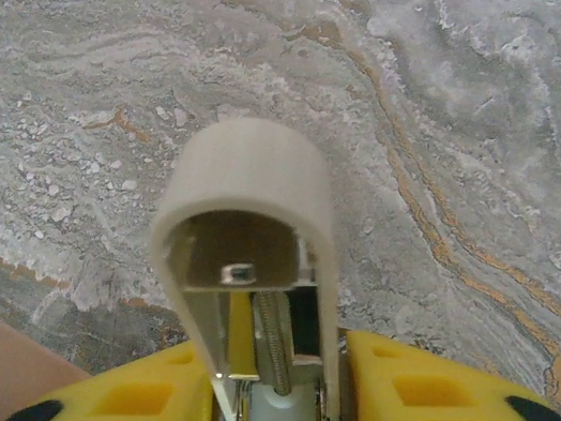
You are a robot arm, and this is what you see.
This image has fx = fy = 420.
Point <229, 75> and the stapler at <245, 185>: which of them is farther from the lens? Format: JSON
Answer: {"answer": "point <229, 75>"}
Tell me how far into the scene point <354, 98> sits, measured from the camera. [cm] Format: JSON
Answer: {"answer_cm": 10.9}
Work out whether point <166, 12> or point <489, 198> is the more distant one. Format: JSON
Answer: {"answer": "point <166, 12>"}
